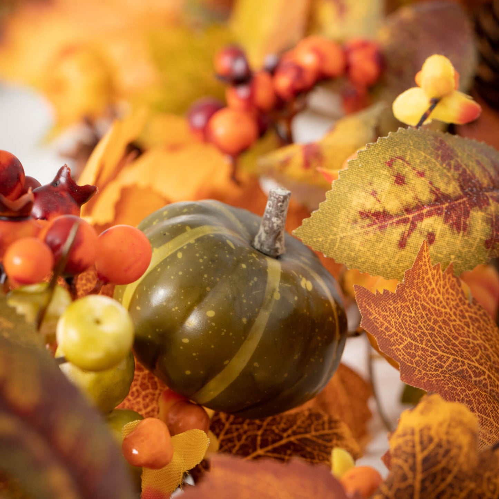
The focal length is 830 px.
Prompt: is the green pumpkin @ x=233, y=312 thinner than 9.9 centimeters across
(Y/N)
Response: Y.

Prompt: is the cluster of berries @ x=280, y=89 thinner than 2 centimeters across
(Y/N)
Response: N.

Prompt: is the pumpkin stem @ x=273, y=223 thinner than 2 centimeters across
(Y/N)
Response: Y.

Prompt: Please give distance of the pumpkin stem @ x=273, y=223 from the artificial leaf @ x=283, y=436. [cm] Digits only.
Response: 6.5

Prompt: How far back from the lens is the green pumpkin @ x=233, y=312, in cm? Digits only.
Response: 22.7

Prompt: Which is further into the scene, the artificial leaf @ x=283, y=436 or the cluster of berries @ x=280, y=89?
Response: cluster of berries

